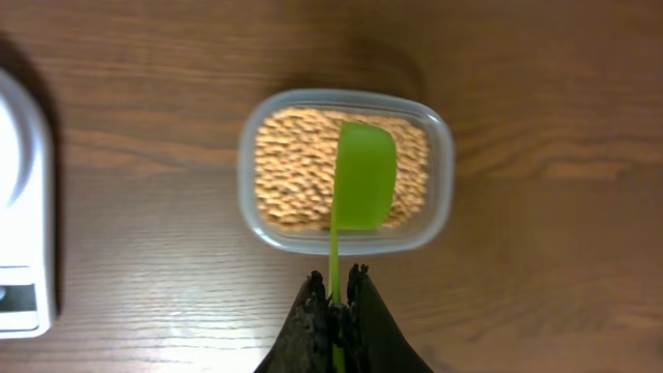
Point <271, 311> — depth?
~0.318 m
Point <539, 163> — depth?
~0.364 m
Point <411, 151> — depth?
~0.277 m
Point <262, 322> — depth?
~0.317 m
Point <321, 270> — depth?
~0.324 m
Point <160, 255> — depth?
~0.295 m
